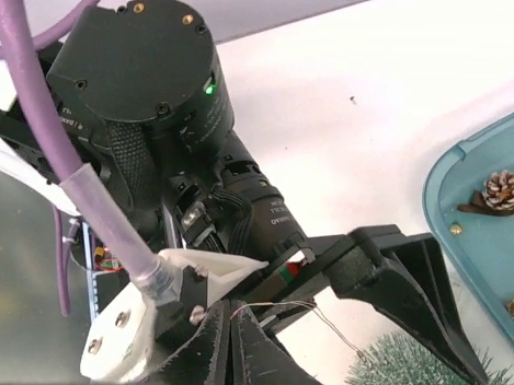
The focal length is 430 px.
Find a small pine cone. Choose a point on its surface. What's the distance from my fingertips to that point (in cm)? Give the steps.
Where the fingertips would meet: pixel (230, 305), depth ≈ 14.9 cm
Small pine cone: pixel (505, 191), depth ≈ 48.2 cm
Forward = object depth - fingertip depth = 48.2 - 14.9 = 33.3 cm
Right of the fingertips ≈ 31.0 cm
Down from the fingertips ≈ -9.1 cm
Straight-line distance = √(forward² + right² + down²) = √(33.3² + 31.0² + (-9.1)²) = 46.4 cm
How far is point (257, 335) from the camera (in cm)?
10.4
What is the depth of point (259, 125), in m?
0.597
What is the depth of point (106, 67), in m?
0.163
